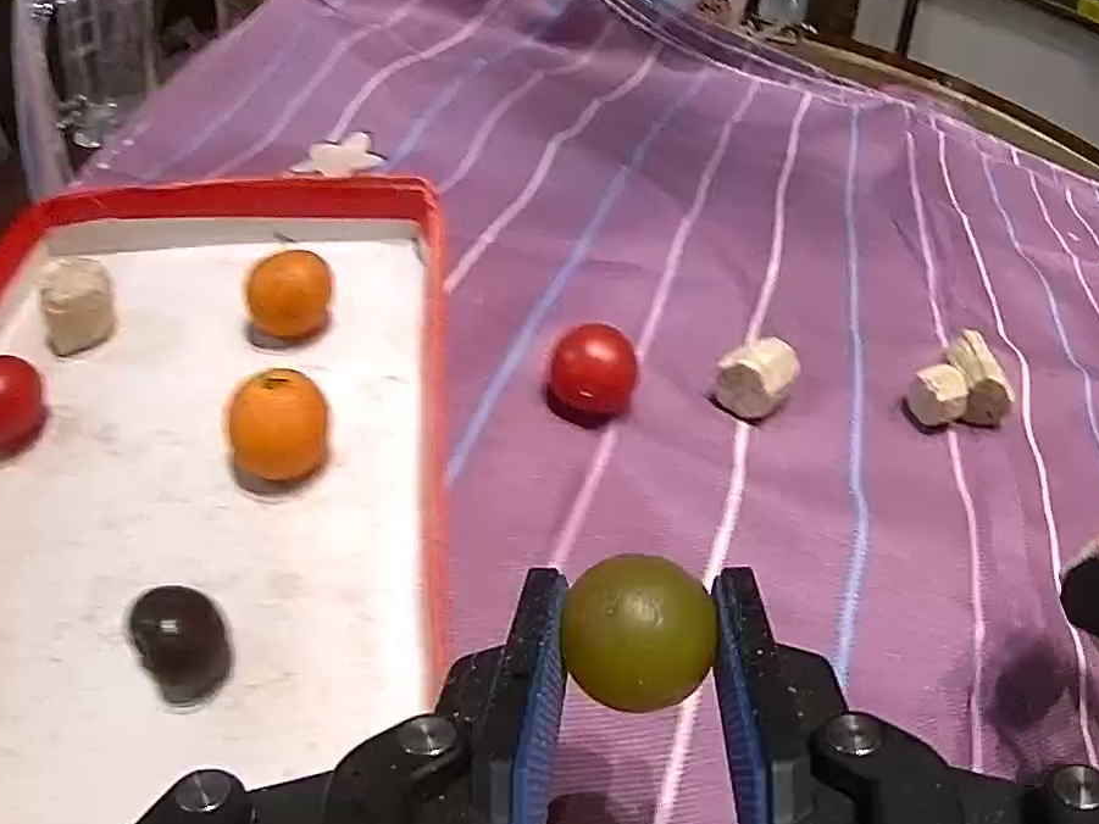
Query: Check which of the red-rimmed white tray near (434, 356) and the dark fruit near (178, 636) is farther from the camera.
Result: The red-rimmed white tray.
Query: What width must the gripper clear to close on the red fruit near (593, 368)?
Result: Approximately 2.9 cm.
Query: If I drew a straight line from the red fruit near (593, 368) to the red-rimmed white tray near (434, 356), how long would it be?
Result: Approximately 5.2 cm.
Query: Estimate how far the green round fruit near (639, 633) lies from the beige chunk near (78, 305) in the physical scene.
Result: Approximately 25.0 cm.
